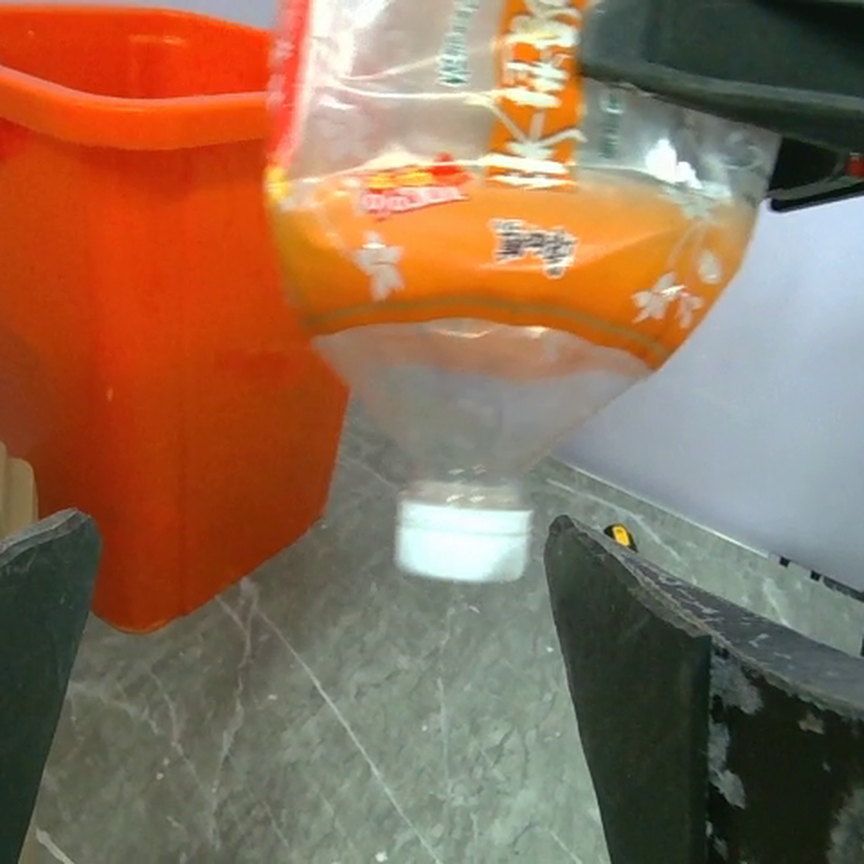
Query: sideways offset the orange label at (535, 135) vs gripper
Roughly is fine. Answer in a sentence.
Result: It comes to 42 mm to the right.
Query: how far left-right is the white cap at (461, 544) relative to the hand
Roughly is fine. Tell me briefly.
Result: 30 mm to the right or so.
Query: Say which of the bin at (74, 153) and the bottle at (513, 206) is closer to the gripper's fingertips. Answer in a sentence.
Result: Closer one's the bottle.
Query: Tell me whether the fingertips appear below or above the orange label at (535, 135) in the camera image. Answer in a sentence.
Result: In the camera image, the fingertips are below the orange label at (535, 135).
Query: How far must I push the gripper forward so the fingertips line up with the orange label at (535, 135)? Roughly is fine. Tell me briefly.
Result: 64 mm along the approach axis.
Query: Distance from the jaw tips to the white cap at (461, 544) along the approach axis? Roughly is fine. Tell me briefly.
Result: 9 mm forward.
